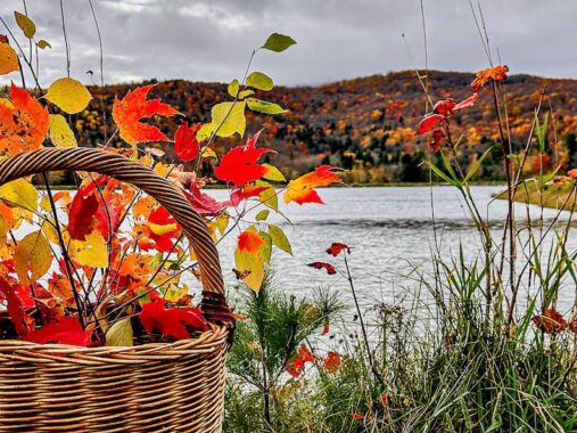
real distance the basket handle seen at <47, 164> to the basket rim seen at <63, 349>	22 cm
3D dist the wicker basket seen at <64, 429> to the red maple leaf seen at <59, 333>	14 cm
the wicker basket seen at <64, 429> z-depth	112 cm
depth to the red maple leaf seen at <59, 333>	119 cm
